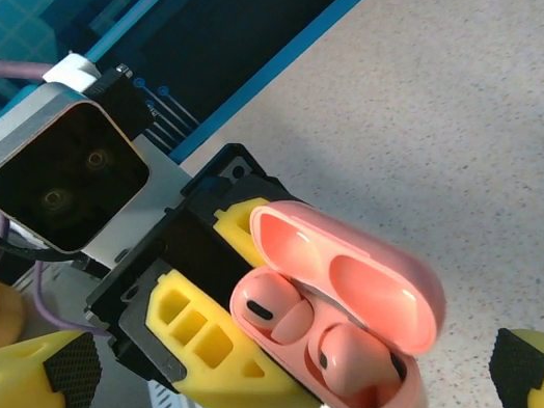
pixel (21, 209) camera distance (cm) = 12.3
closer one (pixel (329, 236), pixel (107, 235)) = pixel (329, 236)
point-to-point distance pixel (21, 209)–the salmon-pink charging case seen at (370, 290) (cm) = 10.4
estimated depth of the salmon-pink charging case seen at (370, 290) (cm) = 9.4
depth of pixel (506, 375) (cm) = 8.6
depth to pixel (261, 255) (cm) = 13.5
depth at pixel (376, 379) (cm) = 8.8
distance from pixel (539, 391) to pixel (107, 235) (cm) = 14.9
